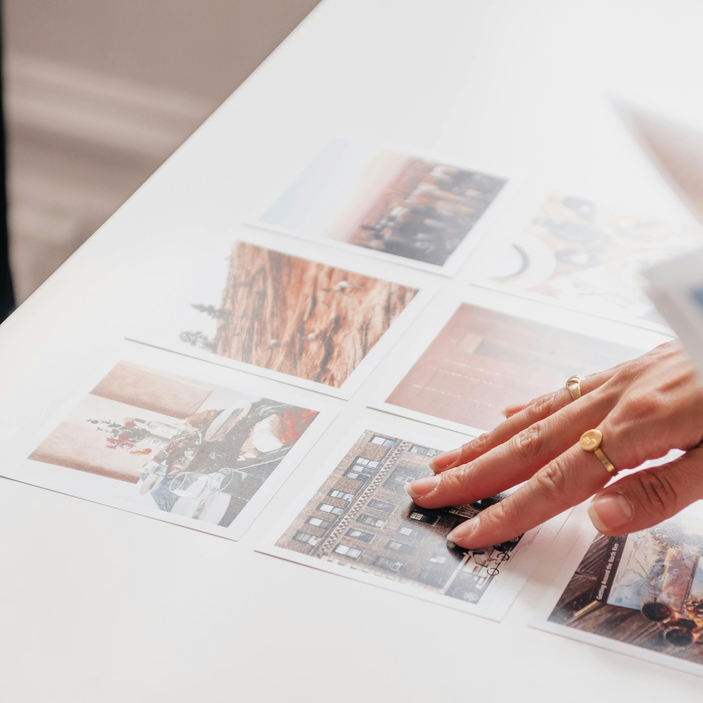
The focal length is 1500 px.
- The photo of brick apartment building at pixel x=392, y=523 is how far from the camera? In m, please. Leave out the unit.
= 0.533
